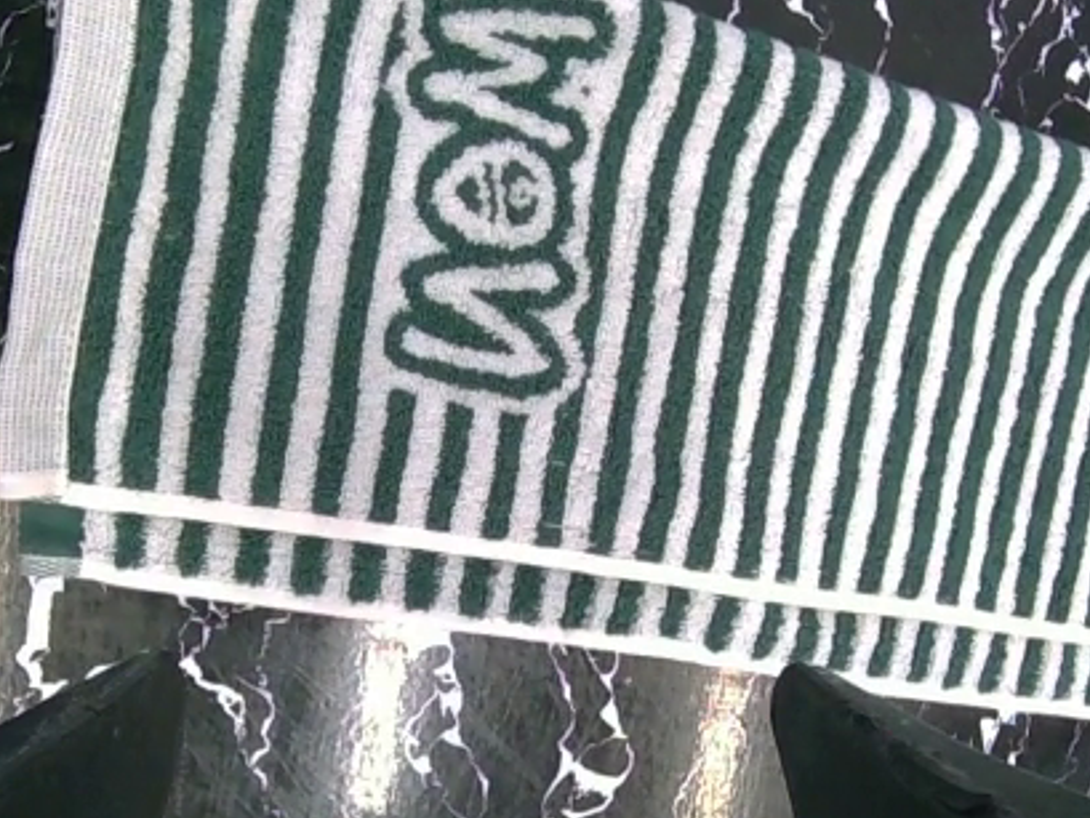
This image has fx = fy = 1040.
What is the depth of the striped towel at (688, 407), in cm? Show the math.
True span ≈ 18.0 cm
Edge pixels: (654, 652), (742, 32)
Span in the image = √((742 − 654)² + (652 − 32)²) = 626 px
Distance = focal length × true span / span in the image = 1040 × 18.0 / 626 = 29.9 cm
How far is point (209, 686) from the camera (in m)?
0.287
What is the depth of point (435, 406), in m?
0.288
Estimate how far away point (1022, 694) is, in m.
0.368
